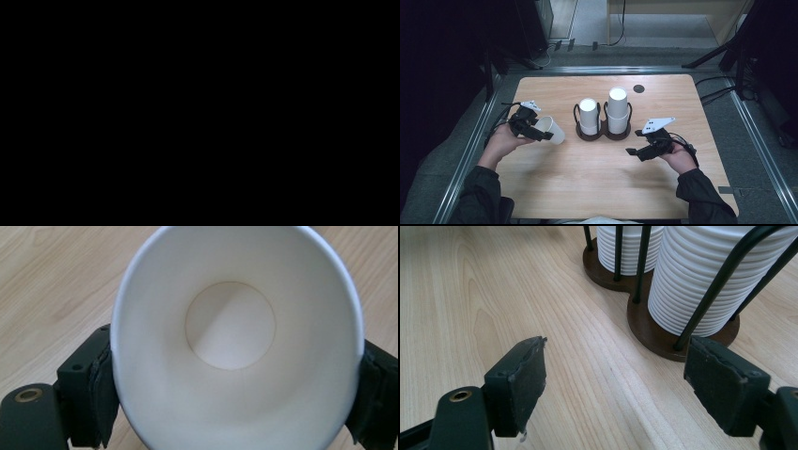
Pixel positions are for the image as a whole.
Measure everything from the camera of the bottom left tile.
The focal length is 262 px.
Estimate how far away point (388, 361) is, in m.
0.073
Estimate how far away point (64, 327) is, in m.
0.189
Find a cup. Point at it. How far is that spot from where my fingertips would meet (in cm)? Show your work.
Where the fingertips would meet: pixel (217, 339), depth ≈ 11.2 cm
Cup: pixel (232, 346), depth ≈ 14.2 cm
Ahead = object depth - fingertip depth = 14.2 - 11.2 = 3.0 cm
Right of the fingertips ≈ 1.1 cm
Down from the fingertips ≈ 0.5 cm
Distance = √(ahead² + right² + down²) = √(3.0² + 1.1² + 0.5²) = 3.2 cm
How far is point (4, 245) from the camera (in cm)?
19.7
